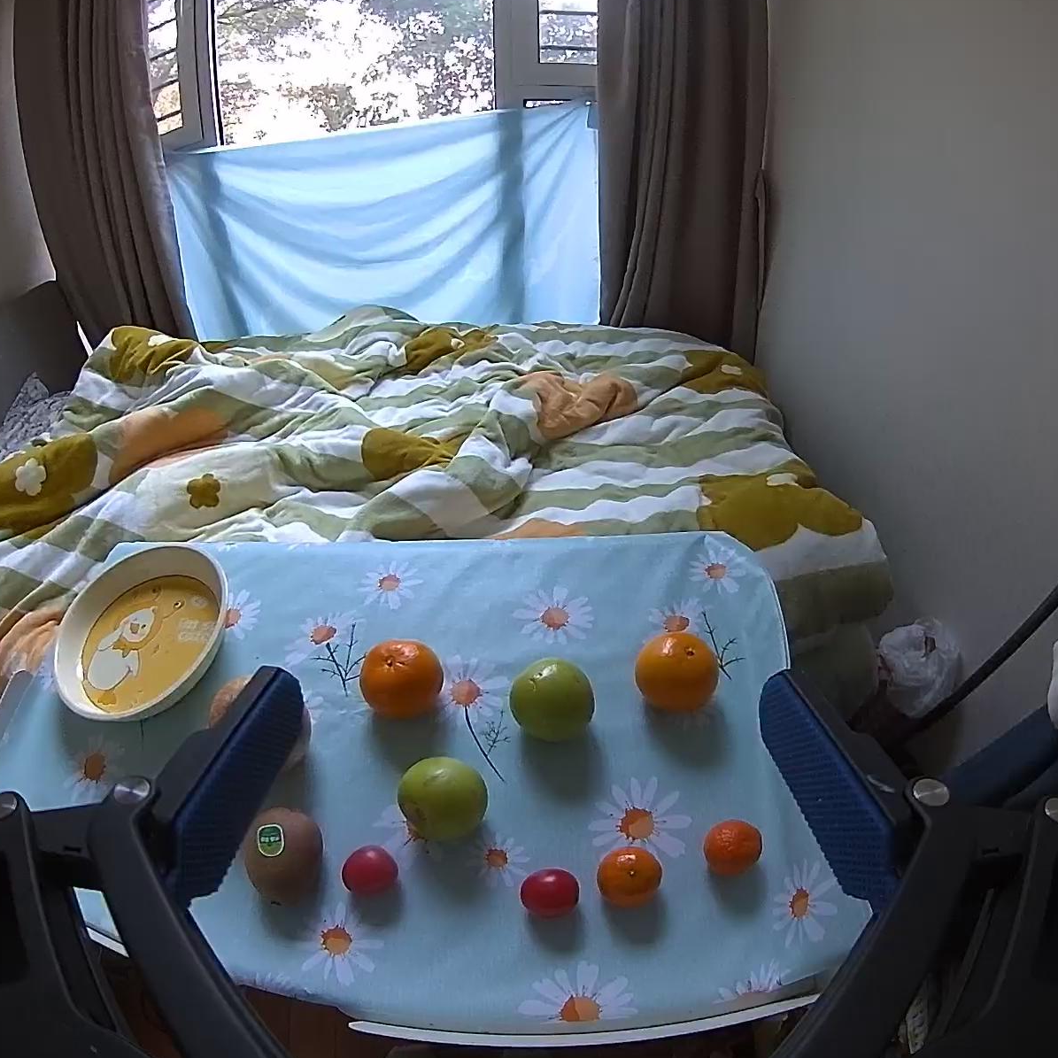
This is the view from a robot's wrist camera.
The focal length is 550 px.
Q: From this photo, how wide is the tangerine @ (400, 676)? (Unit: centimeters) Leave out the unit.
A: 5.7
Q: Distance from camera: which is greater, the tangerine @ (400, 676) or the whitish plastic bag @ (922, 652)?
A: whitish plastic bag
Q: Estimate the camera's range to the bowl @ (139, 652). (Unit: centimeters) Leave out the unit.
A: 38.7
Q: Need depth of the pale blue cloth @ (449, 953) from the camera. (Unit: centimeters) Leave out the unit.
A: 23.8
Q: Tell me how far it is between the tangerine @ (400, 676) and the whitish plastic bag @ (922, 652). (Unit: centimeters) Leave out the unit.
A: 76.4
